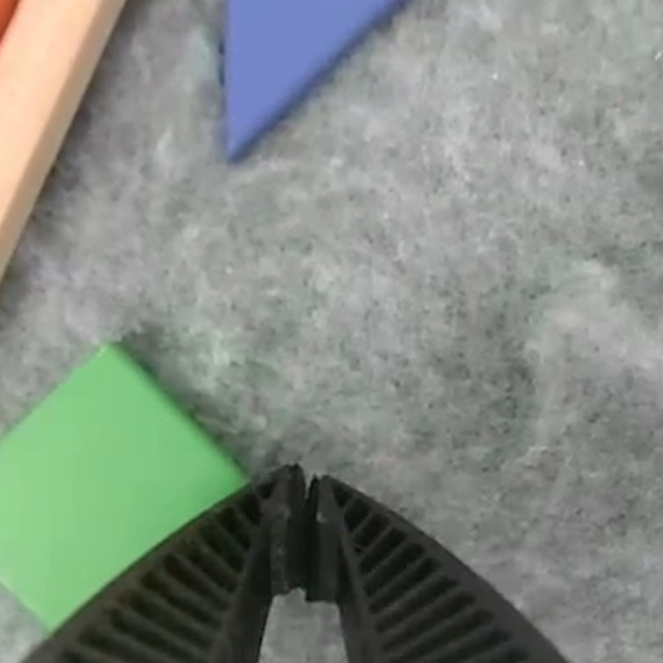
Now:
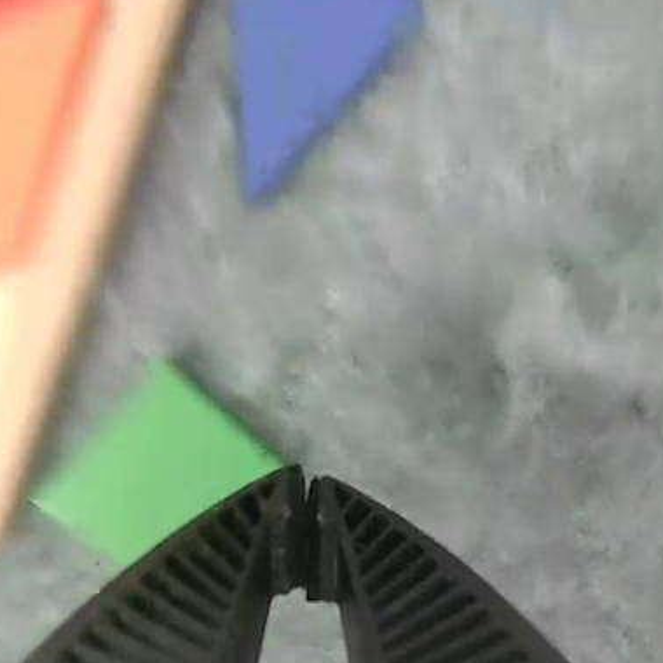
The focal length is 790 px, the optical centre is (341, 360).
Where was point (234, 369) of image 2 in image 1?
[196, 359]
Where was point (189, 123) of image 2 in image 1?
[156, 49]
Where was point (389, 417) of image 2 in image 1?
[387, 428]
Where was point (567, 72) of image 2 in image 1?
[618, 21]
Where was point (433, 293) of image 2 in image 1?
[447, 279]
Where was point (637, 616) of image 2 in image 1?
out of view
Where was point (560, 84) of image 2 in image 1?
[609, 35]
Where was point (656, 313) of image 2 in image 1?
out of view
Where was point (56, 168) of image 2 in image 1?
out of view
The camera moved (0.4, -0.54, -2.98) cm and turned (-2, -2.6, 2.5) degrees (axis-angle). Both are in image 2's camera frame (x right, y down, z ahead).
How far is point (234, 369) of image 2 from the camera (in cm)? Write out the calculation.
In image 1: (196, 359)
Lens distortion: small
Without the rotation = (196, 359) rotated by (2, 2.6, -2.5) degrees = (232, 337)
Shift in y = 337 - 369 = -32 px
Pixels from centre = 337 - 360 = -23 px
Depth = (focal length * move down - pixels from centre * move ahead) / shift = (790 * (-0.54) - (-23) * (-2.98)) / (-32) = (-426.6 - 68.54) / (-32) = -495.14 / (-32) = 15.5 cm
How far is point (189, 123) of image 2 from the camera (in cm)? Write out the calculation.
In image 1: (156, 49)
Lens distortion: small
Without the rotation = (156, 49) rotated by (2, 2.6, -2.5) degrees = (177, 28)
Shift in y = 28 - 123 = -95 px
Pixels from centre = 28 - 360 = -332 px
Depth = (focal length * move down - pixels from centre * move ahead) / shift = (790 * (-0.54) - (-332) * (-2.98)) / (-95) = (-426.6 - 989.36) / (-95) = -1415.96 / (-95) = 14.9 cm
